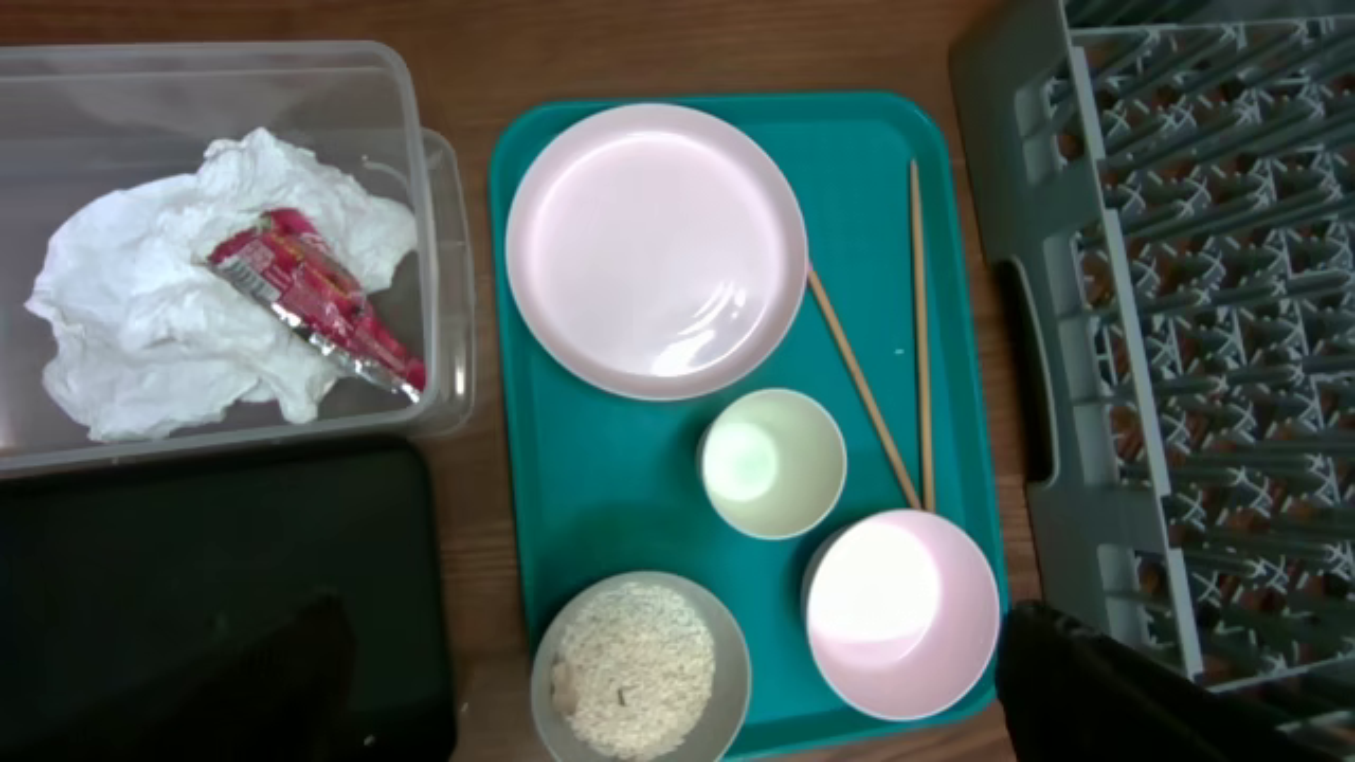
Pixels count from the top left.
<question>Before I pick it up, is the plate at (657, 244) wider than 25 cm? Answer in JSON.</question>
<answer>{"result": false}</answer>
